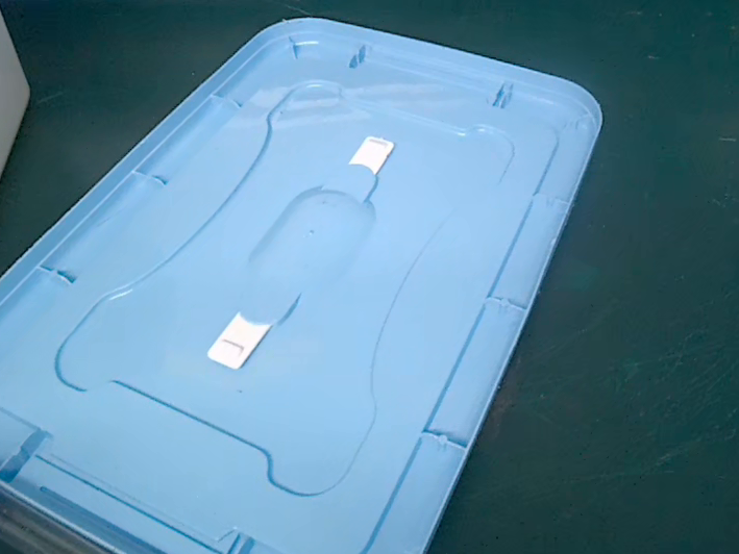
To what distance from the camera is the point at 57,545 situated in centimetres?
29.4

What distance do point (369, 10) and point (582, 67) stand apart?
0.556 feet

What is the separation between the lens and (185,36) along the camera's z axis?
0.53m

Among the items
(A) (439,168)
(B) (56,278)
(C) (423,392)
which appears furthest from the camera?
(A) (439,168)

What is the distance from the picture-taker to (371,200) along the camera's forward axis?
0.40 meters

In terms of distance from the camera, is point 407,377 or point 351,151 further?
point 351,151

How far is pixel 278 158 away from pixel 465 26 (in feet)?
0.61

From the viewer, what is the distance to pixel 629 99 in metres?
0.44

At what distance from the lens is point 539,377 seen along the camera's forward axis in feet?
1.06

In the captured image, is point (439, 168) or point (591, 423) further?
point (439, 168)

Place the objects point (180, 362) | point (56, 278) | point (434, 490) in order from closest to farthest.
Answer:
point (434, 490), point (180, 362), point (56, 278)

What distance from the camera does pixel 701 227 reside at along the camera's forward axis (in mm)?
369

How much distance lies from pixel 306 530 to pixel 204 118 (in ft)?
0.86

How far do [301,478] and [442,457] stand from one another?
6.0 centimetres

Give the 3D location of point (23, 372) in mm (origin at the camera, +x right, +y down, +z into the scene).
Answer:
(-160, 41, 347)

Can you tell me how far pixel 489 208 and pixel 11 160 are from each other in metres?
0.30

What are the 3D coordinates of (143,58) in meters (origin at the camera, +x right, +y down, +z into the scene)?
(-0.159, -0.148, 0.513)

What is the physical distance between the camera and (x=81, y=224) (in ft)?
1.30

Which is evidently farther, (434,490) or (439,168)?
(439,168)

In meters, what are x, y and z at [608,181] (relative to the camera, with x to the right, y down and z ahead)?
(0.141, -0.053, 0.398)

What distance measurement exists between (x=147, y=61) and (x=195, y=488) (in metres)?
0.32

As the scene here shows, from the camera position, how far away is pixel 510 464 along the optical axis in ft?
0.98

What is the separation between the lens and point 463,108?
0.44 metres
